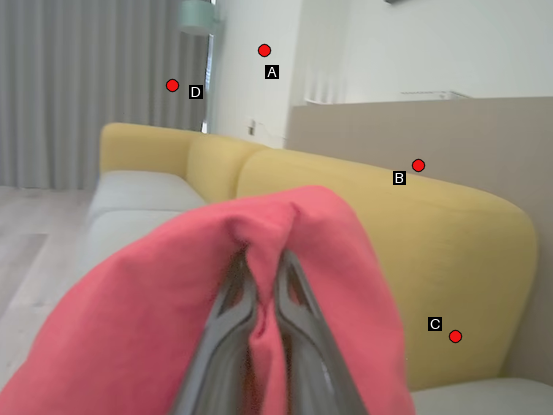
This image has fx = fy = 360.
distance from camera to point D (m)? 3.47 m
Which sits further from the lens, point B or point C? Point B
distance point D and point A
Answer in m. 1.54 m
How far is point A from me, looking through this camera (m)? 2.26 m
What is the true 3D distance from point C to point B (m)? 0.56 m
